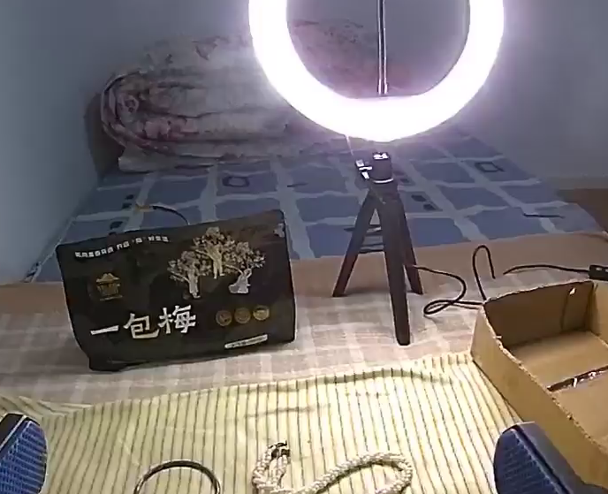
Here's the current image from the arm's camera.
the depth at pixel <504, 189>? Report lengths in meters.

1.083 meters

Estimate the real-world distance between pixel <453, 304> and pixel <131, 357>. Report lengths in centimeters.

38.1 centimeters

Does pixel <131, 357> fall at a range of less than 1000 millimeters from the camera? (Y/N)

Y

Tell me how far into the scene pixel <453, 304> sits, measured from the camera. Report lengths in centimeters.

64.8 centimeters

